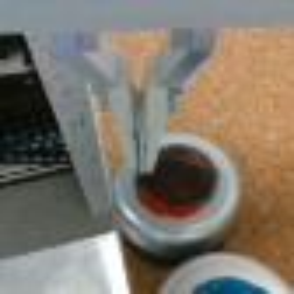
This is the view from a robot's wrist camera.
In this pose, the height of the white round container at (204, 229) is 40 millimeters.
